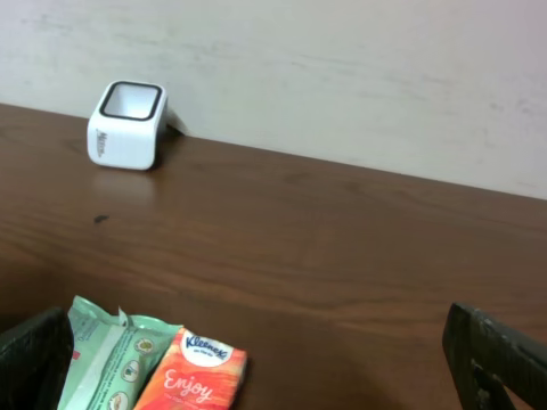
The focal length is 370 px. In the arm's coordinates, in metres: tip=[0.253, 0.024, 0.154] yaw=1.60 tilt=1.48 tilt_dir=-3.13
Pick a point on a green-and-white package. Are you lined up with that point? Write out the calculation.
Green-and-white package: pixel (122, 342)
Where the gripper would land, going straight down: below the image
Error right in the image: about -0.070 m
Error up in the image: about 0.095 m
Image right, in the arm's axes = (cos(yaw), sin(yaw)) = (cos(1.60), sin(1.60)) = (-0.029, 1.000)
Image up, in the arm's axes = (-sin(yaw), cos(yaw)) = (-1.000, -0.029)
Move = error right * image right + error up * image up = -0.070 * (-0.029, 1.000) + 0.095 * (-1.000, -0.029) = (-0.093, -0.073) m
Target = tip + move = (0.253, 0.024) + (-0.093, -0.073) = (0.160, -0.049) m
Distance to move = sqrt((-0.093)^2 + (-0.073)^2) = 0.118 m
Lined up (within 0.02 m)? 0.118 >= 0.02, so no
